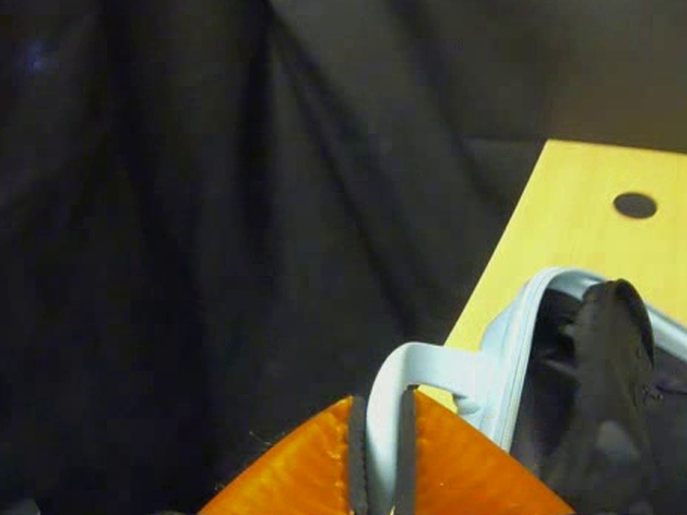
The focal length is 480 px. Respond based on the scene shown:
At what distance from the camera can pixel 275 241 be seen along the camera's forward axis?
2.543 ft

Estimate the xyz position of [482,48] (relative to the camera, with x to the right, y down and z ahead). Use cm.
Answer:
(16.8, -28.7, 50.7)

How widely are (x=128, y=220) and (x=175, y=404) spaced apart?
0.350 meters

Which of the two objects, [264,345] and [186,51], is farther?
[264,345]

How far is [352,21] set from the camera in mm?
499

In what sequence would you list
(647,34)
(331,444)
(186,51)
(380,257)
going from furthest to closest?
(380,257)
(186,51)
(647,34)
(331,444)

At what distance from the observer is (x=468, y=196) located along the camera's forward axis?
2.106ft

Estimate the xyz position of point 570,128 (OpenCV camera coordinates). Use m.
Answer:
(0.287, -0.181, 0.531)

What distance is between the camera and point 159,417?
71.5cm

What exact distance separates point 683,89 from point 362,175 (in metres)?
0.461

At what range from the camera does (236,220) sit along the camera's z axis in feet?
2.429

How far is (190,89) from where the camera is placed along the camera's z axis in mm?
609

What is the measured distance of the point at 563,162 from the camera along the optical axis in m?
0.506

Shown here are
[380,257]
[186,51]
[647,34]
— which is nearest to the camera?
[647,34]

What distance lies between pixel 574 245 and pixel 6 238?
68.4cm

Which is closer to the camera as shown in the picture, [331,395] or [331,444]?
[331,444]

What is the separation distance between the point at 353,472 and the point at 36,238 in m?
0.634

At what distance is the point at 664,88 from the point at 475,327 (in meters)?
0.381

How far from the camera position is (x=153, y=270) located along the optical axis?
68.9 centimetres

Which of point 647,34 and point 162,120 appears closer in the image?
point 647,34

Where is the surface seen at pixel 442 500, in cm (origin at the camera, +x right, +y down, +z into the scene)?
(1.9, 5.9, 8.7)

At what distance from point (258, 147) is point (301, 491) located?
0.650 m

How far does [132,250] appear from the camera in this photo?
0.664 m
